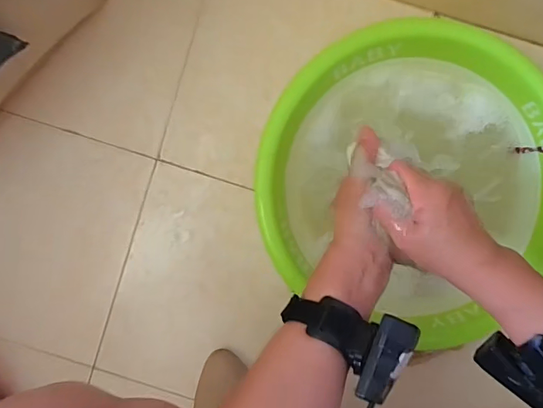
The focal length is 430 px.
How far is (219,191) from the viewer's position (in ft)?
2.002

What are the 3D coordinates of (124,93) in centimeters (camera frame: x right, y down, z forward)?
(-19.4, -14.8, 62.5)

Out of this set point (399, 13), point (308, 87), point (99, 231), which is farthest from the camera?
point (99, 231)

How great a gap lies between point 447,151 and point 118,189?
0.446 meters

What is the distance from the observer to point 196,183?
613mm

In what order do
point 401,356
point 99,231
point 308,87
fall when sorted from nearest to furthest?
point 401,356, point 308,87, point 99,231

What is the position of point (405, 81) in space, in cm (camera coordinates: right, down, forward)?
(16.9, -15.2, 53.2)

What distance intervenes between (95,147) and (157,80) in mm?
127

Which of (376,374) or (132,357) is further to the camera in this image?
(132,357)

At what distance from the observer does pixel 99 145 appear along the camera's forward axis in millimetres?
639

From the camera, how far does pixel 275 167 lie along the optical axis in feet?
1.584

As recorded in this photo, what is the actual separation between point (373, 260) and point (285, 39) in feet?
1.158

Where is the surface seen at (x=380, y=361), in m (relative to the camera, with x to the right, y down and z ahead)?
(0.088, 0.126, 0.333)

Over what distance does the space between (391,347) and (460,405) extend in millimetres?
300

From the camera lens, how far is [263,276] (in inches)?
23.67

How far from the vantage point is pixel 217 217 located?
61.0 cm

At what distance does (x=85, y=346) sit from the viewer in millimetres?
635

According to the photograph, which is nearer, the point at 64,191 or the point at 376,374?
the point at 376,374

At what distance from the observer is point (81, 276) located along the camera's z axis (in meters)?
0.649

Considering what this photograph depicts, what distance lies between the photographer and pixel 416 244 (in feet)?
1.156

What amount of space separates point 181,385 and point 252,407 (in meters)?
0.331

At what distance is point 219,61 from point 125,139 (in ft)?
0.543

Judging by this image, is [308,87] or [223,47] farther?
[223,47]
